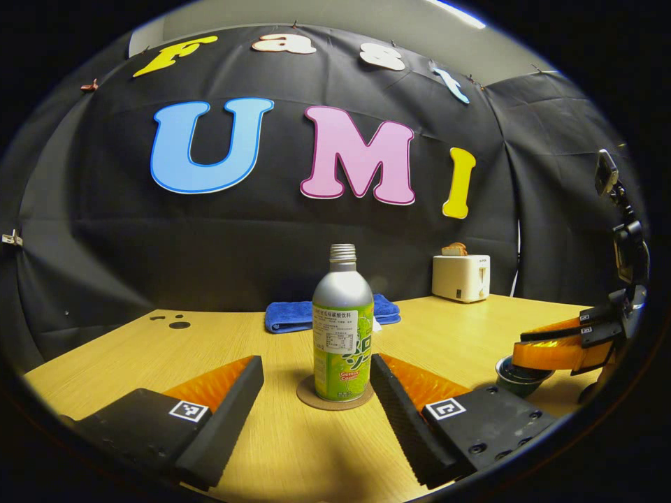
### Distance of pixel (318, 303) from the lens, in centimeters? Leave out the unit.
20.0

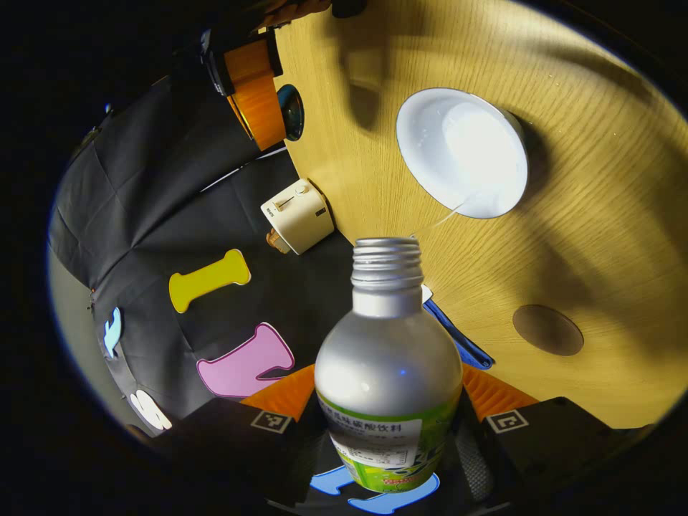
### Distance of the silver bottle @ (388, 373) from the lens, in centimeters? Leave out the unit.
6.8

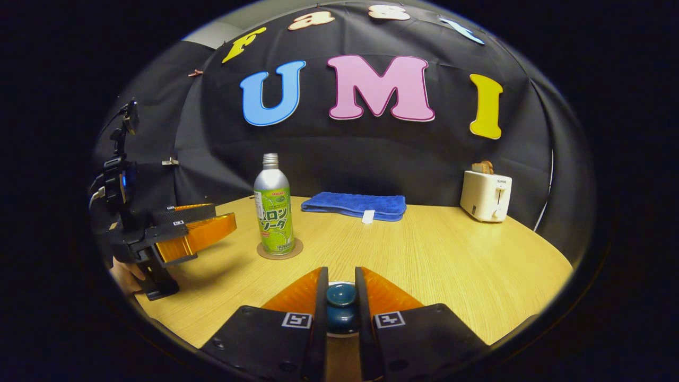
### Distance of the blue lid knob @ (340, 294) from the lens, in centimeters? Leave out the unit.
10.2

